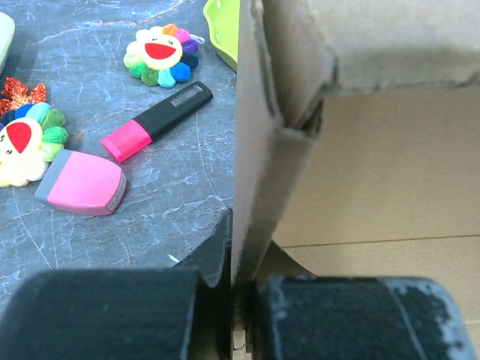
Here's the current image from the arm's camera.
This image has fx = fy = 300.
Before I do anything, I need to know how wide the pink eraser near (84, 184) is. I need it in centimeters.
roughly 5.5 cm

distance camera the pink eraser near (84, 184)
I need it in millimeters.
roughly 211 mm

